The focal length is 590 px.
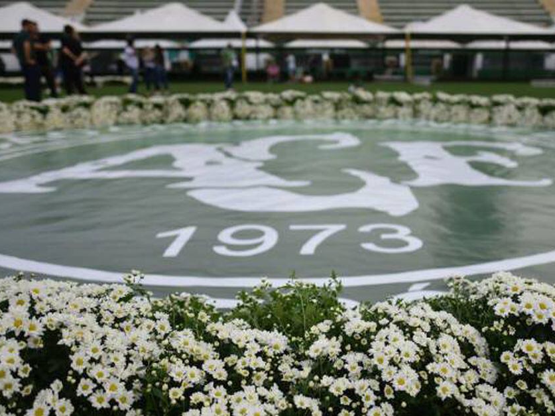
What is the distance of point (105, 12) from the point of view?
160ft

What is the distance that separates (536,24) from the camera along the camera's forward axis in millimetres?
45387

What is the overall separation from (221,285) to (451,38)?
28.3 meters

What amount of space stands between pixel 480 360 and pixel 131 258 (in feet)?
13.2

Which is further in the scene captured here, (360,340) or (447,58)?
(447,58)

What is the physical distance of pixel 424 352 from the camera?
279 cm

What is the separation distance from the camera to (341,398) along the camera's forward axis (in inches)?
102

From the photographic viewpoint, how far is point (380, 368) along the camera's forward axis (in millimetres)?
2657

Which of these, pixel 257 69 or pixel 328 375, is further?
pixel 257 69

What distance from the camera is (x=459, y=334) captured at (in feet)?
9.58

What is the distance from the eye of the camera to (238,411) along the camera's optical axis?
8.28 feet

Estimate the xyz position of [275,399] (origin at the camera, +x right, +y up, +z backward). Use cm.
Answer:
(-1, -85, -262)

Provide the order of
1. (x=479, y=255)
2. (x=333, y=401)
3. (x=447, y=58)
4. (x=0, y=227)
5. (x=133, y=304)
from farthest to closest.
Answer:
1. (x=447, y=58)
2. (x=0, y=227)
3. (x=479, y=255)
4. (x=133, y=304)
5. (x=333, y=401)

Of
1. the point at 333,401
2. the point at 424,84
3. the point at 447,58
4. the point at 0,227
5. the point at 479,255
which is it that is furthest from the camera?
the point at 447,58

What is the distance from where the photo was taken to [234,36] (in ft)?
95.8

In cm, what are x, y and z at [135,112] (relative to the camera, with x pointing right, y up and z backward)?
(-400, 270, -1701)

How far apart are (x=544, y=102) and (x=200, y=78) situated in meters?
23.7

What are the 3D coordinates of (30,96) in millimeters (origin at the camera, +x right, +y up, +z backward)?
(-6832, 3099, -16860)

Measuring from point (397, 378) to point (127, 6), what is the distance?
52243mm

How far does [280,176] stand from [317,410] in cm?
745

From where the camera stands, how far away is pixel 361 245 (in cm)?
618

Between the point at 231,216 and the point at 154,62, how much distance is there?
18.2 m

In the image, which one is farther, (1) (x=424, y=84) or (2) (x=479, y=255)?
(1) (x=424, y=84)
